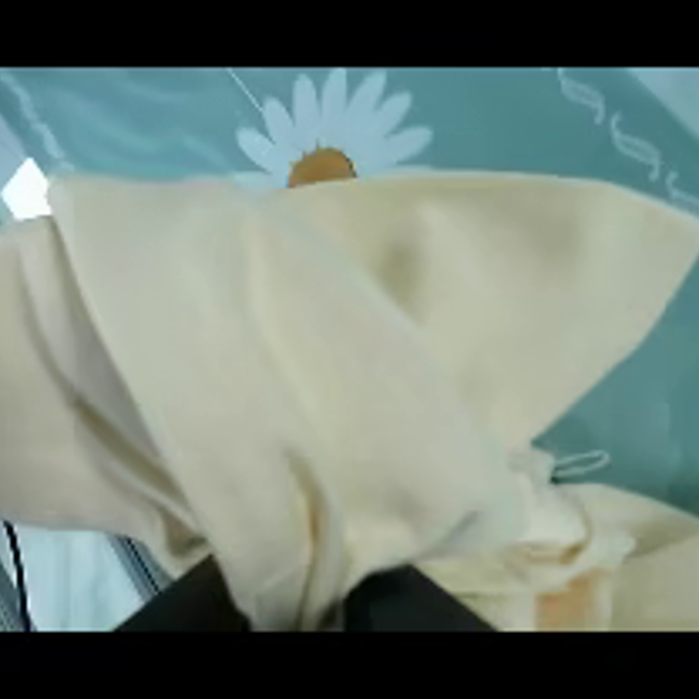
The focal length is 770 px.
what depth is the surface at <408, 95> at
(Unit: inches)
15.0 in
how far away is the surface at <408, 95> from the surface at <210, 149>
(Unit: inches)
4.6 in
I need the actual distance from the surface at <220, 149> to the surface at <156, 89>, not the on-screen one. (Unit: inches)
2.4 in
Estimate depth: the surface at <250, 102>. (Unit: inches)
16.5 in
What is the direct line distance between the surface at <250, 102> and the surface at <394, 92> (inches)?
3.3 in
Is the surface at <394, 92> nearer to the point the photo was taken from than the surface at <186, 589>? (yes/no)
No
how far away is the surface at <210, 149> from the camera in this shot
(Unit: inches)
16.9 in
